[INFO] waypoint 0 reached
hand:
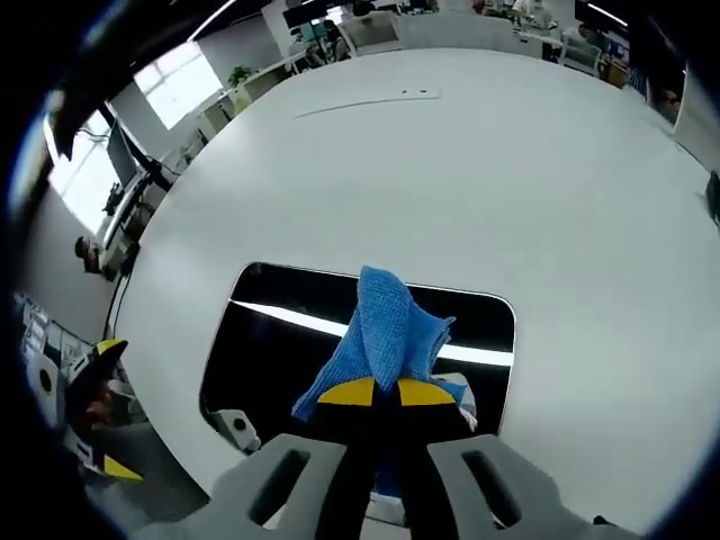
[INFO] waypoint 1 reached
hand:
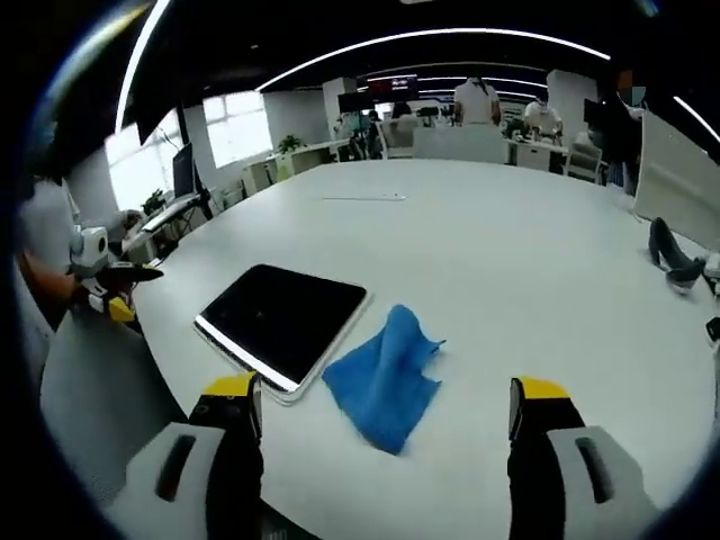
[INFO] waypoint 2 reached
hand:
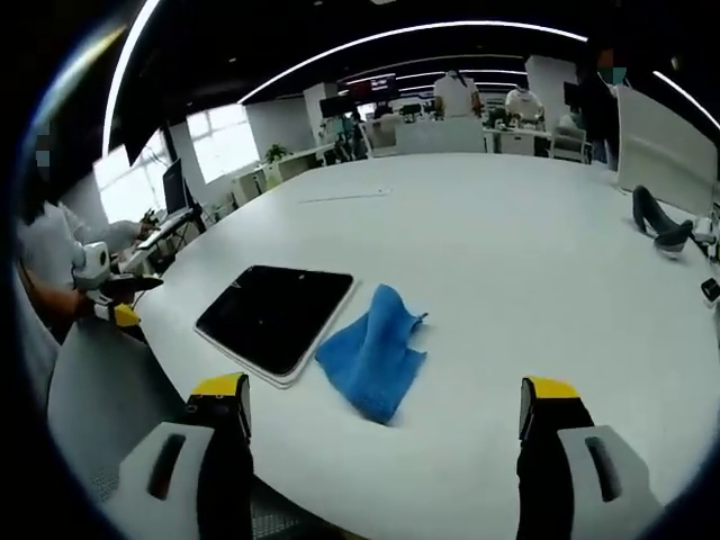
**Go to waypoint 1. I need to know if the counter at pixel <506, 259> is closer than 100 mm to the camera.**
Nope

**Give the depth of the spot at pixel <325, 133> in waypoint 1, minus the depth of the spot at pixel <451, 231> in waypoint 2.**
5112 mm

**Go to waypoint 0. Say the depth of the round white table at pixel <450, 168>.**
208 mm

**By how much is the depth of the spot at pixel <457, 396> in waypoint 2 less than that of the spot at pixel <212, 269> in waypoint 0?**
74 mm

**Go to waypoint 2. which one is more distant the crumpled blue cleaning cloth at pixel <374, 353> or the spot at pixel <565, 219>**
The spot at pixel <565, 219>

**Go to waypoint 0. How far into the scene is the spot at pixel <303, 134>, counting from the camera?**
332 mm

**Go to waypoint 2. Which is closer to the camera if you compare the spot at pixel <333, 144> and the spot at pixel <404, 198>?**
The spot at pixel <404, 198>

